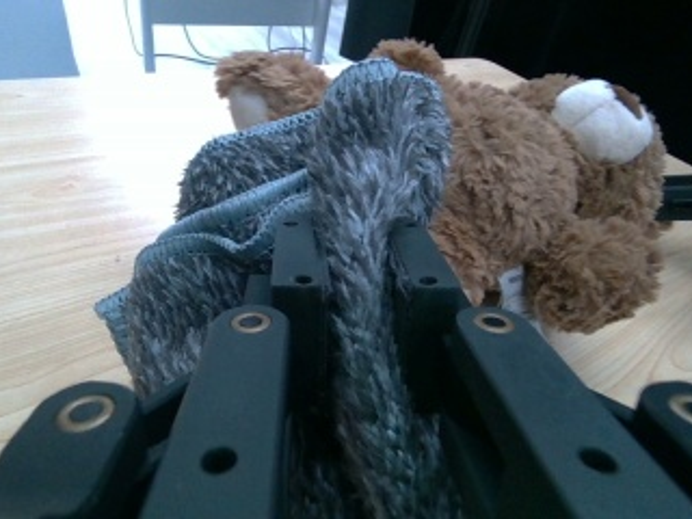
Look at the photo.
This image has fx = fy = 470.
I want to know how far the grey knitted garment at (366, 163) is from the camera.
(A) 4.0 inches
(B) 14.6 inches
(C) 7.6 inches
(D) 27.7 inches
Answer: A
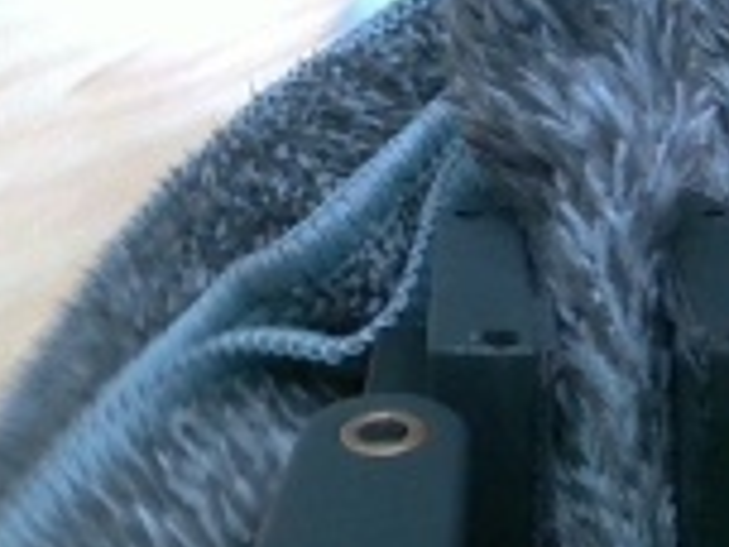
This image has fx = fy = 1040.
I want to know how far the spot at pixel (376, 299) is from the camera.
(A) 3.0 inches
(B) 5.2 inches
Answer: B
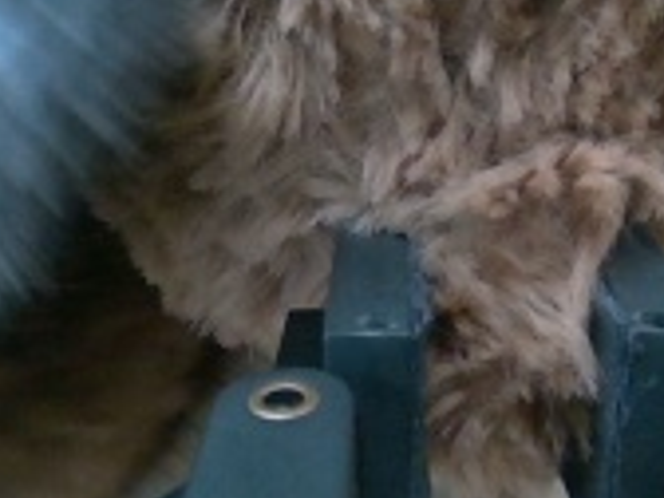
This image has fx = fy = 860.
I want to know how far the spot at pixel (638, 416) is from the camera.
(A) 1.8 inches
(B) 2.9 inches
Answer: B
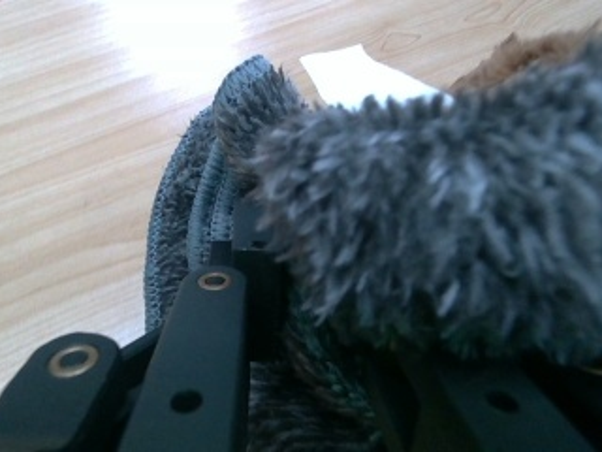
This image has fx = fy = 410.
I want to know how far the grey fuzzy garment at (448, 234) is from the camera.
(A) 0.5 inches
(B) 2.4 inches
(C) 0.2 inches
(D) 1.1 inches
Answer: B
